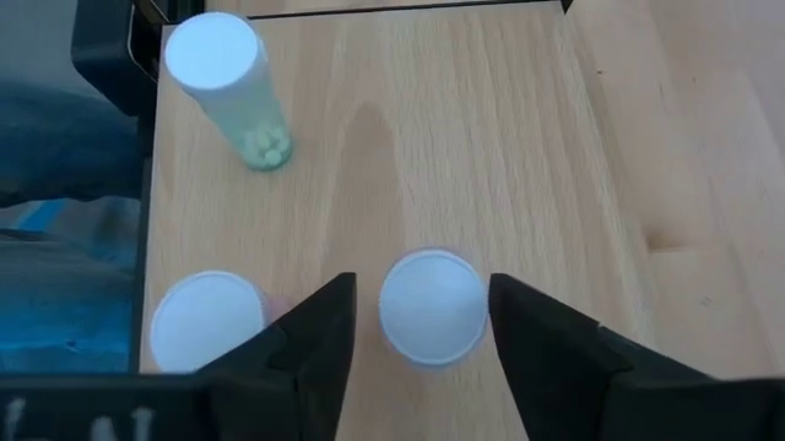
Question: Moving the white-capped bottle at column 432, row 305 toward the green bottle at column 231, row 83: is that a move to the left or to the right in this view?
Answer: left

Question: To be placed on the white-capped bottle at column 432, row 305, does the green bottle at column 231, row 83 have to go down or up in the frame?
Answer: down

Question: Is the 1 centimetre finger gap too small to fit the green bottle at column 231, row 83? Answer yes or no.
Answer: yes

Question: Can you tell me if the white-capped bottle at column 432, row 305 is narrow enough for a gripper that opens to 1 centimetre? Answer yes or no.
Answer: no

